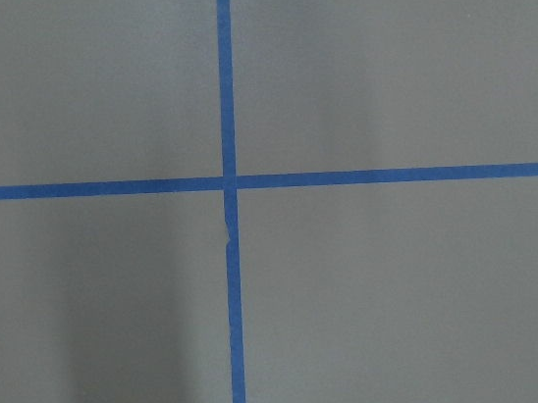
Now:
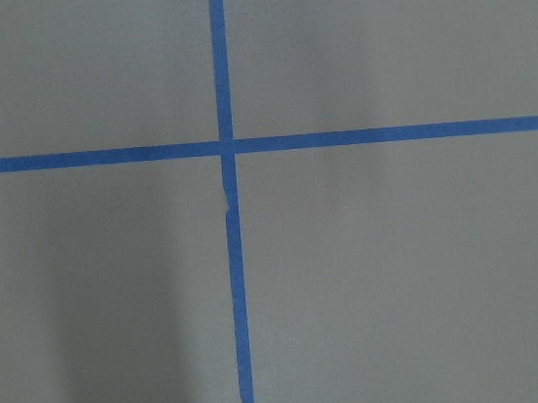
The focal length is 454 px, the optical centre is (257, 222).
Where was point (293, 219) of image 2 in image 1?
[290, 252]
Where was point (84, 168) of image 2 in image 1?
[95, 197]
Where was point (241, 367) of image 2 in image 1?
[235, 394]
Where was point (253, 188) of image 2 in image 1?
[253, 222]
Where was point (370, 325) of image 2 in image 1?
[361, 357]
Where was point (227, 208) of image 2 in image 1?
[228, 240]
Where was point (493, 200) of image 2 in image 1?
[480, 241]
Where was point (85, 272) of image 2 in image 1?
[91, 296]
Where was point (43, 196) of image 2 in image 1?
[55, 222]
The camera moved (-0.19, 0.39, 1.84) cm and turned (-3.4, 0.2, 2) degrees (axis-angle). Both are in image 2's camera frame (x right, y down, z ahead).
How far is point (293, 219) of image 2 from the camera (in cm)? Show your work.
Same point in image 1: (290, 252)
Lens distortion: small
Corrected for the turn = (290, 252) rotated by (3.4, -0.2, -2) degrees = (289, 224)
Shift in y = 224 - 219 = 5 px, too small to triangulate
Estimated depth ≈ 32.4 cm
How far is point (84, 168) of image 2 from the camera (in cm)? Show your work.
Same point in image 1: (95, 197)
Lens distortion: small
Corrected for the turn = (95, 197) rotated by (3.4, -0.2, -2) degrees = (91, 176)
Shift in y = 176 - 168 = 8 px, too small to triangulate
Estimated depth ≈ 31.8 cm
